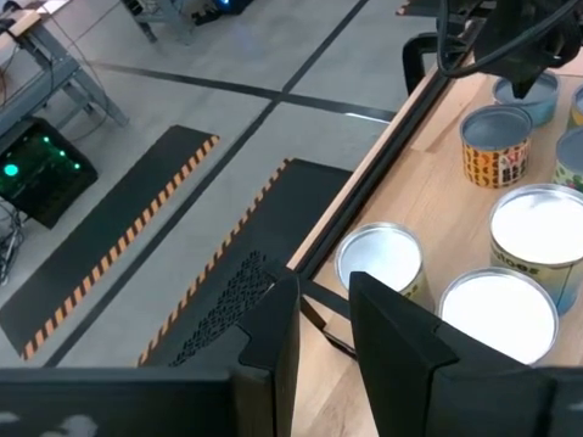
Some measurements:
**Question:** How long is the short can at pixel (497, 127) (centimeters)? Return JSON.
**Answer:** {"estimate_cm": 8.4}

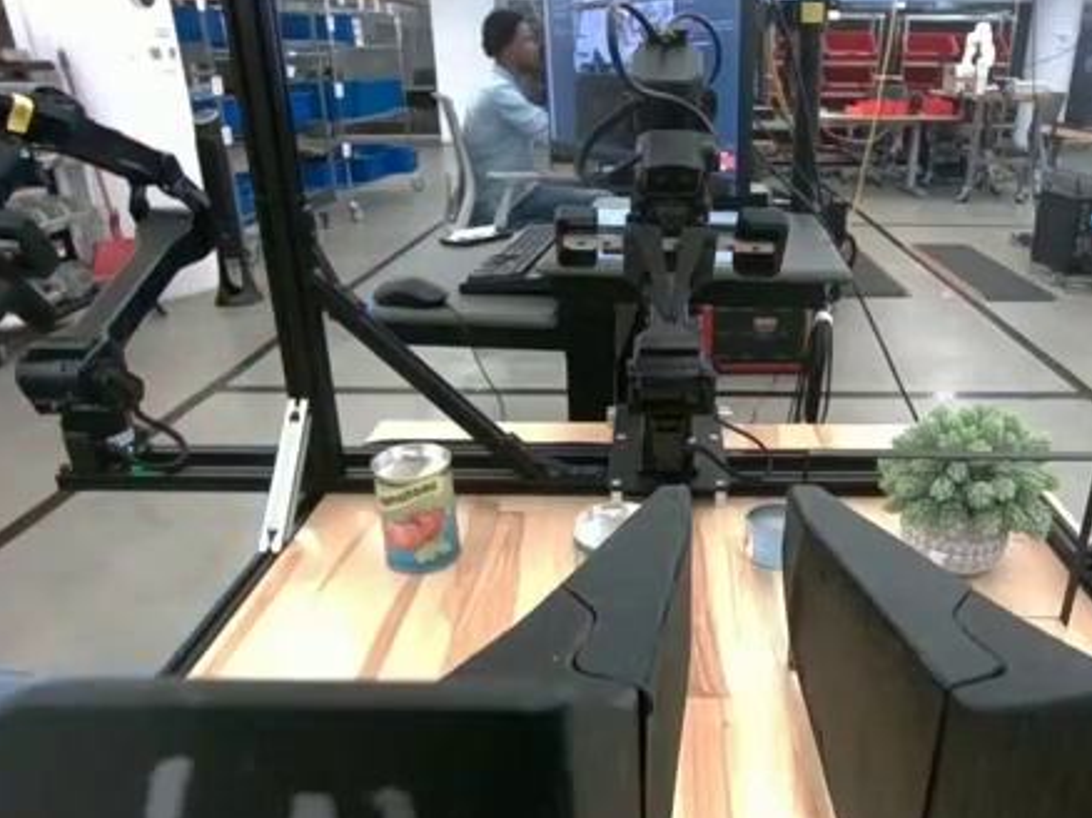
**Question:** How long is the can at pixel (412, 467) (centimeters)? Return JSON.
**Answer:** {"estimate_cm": 11.8}

